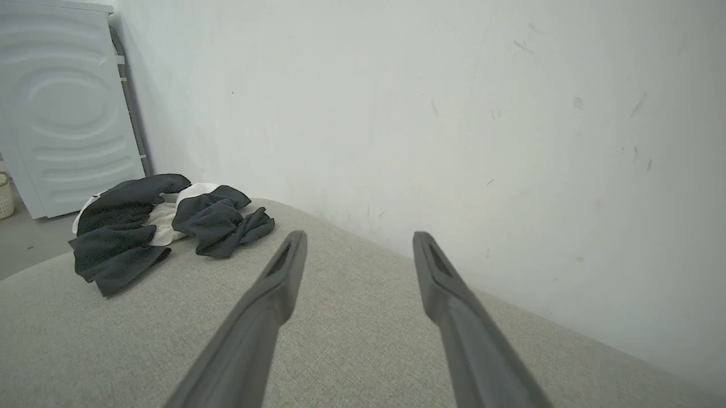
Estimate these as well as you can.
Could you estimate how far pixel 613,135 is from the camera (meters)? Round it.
0.33m.
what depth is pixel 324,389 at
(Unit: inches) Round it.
9in.
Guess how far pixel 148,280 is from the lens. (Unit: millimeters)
349mm.
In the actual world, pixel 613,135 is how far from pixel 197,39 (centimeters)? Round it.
106cm.
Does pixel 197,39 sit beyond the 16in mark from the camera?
Yes.
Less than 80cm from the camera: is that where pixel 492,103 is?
Yes.
